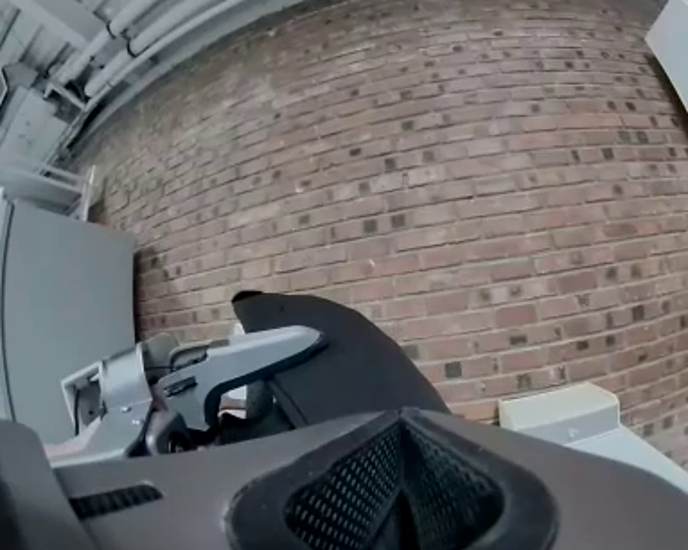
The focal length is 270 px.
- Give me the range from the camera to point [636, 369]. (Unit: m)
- approximately 0.440 m
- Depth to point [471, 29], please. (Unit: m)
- approximately 0.696 m
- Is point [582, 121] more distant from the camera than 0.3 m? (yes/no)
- yes
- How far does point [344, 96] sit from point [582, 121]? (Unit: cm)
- approximately 76.7 cm
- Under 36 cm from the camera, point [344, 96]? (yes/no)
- no
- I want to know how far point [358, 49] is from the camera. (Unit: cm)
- approximately 83.6 cm
